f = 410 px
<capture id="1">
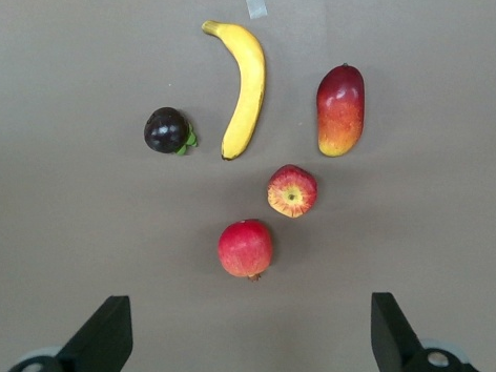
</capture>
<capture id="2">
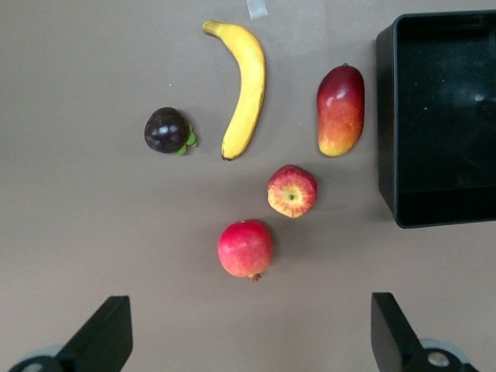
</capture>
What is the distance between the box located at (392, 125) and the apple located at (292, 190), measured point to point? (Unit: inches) 6.0 inches
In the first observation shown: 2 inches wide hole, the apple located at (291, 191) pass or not no
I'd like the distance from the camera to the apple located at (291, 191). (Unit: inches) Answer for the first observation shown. 21.3 inches
